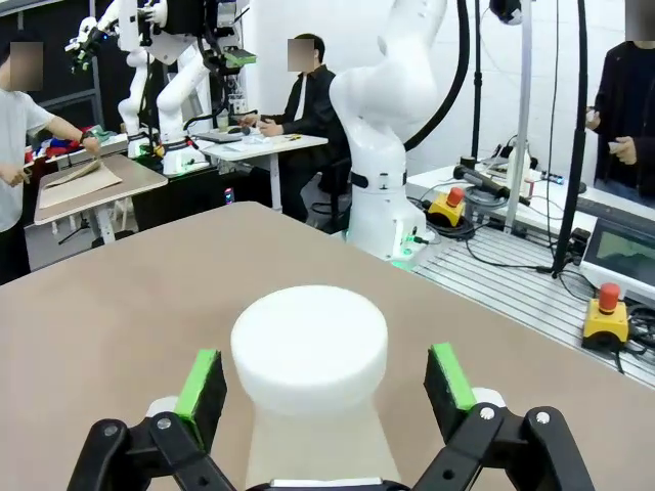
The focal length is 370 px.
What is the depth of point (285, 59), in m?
3.798
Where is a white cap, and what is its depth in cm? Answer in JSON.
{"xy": [308, 343], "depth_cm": 11.4}
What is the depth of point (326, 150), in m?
2.379
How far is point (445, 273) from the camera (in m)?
0.735
